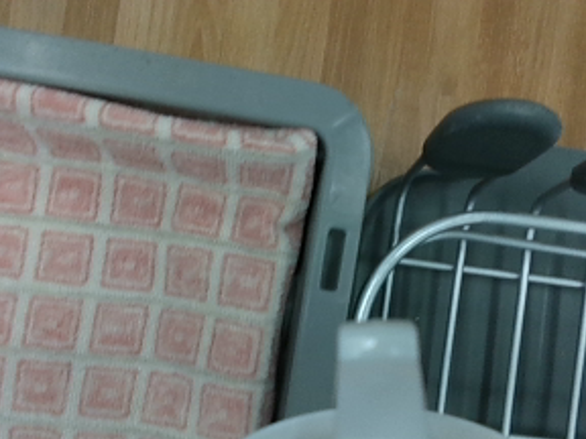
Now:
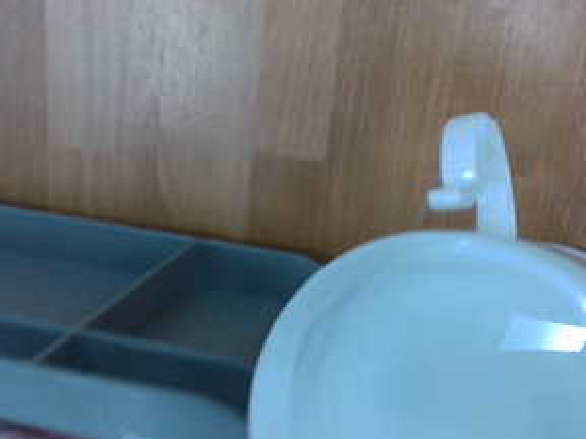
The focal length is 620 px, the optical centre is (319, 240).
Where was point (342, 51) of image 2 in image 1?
[332, 11]
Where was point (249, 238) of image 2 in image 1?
hidden
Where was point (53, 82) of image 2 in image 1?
[119, 23]
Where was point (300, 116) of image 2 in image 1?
[302, 52]
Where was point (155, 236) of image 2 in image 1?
hidden
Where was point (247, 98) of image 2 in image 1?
[265, 39]
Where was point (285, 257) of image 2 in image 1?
hidden
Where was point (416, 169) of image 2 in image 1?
[381, 90]
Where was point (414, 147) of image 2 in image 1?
[379, 75]
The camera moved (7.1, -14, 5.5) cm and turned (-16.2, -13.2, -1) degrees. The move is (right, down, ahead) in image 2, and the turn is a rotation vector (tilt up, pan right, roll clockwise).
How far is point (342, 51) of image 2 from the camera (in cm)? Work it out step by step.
In image 1: (332, 11)
Lens distortion: small
With the camera's turn undone = (332, 11) rotated by (16.2, 13.2, 1) degrees = (501, -231)
Disparity in y = -231 - 51 = -282 px
Pixels from centre = -231 - 240 = -471 px
Depth = (focal length × move down - pixels from centre × move ahead) / disparity = (620 × (-14) - (-471) × 5.5) / (-282) = (-8680 - (-2590.5)) / (-282) = -6089.5 / (-282) = 21.6 cm
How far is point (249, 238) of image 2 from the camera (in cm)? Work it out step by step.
In image 1: hidden, so can't triangulate
Depth ≈ 24.0 cm
